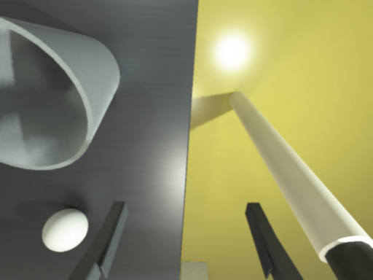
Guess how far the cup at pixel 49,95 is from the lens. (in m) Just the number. 0.174
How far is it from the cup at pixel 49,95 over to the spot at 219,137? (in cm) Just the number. 103.0
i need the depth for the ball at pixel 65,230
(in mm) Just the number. 256
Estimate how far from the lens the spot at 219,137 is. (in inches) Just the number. 45.3
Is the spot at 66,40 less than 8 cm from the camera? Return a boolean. False
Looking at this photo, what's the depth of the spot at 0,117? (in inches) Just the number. 5.3
